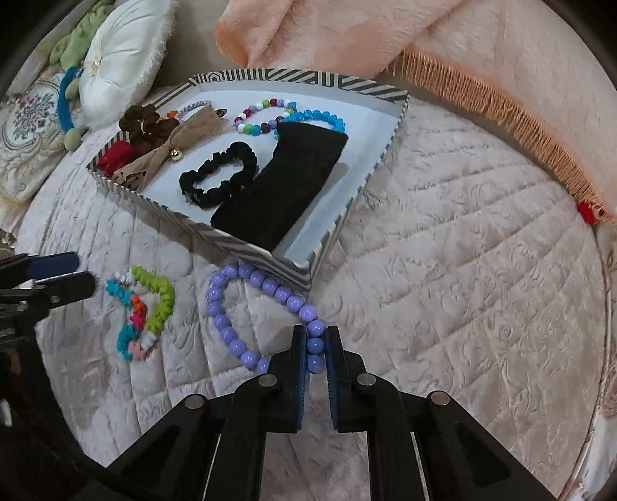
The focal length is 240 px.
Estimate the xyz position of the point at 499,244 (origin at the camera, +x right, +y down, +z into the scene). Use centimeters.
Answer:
(15.0, -2.3, 14.3)

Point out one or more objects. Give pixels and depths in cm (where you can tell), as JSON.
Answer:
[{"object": "embroidered pillow", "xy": [27, 131]}, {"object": "white round cushion", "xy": [123, 54]}, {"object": "striped box", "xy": [247, 247], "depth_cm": 11.4}, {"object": "purple bead bracelet", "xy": [231, 305]}, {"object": "multicoloured bracelet", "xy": [143, 308]}, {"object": "fringe", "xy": [463, 96], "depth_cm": 19.0}]

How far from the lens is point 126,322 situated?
132 millimetres

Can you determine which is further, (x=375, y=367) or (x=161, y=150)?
(x=161, y=150)

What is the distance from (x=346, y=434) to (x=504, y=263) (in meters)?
0.163

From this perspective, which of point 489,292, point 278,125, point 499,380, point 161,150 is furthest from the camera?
point 161,150

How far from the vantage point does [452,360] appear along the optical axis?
0.377ft

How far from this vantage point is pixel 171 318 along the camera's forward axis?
0.437 ft

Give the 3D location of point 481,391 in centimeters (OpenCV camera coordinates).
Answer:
(10.4, 7.2, 10.4)

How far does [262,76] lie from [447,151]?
24.6 centimetres

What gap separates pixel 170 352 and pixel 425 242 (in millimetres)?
180

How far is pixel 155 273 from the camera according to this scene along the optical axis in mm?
147

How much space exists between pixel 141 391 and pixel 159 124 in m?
0.248

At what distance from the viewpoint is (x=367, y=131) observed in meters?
0.196

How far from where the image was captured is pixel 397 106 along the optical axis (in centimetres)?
19.5

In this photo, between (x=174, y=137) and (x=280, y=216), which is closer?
(x=280, y=216)

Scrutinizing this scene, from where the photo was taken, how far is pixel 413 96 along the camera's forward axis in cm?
23.6

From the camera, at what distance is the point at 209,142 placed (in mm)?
203
